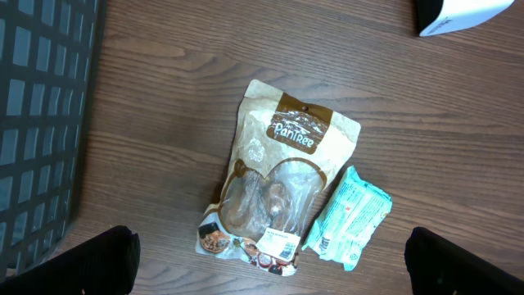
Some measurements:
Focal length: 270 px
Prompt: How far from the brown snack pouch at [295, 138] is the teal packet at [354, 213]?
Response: Between the teal packet at [354, 213] and the brown snack pouch at [295, 138], the distance is 0.122 m.

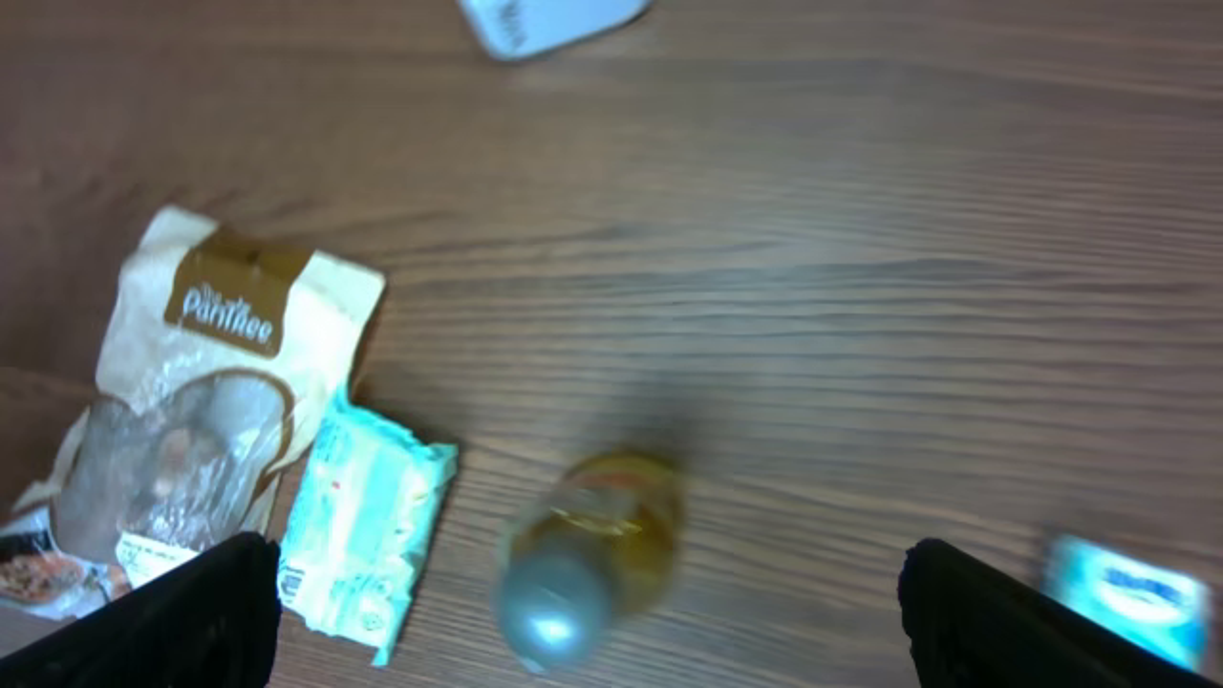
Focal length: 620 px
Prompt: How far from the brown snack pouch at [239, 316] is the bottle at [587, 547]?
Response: Between the bottle at [587, 547] and the brown snack pouch at [239, 316], the distance is 0.271 m.

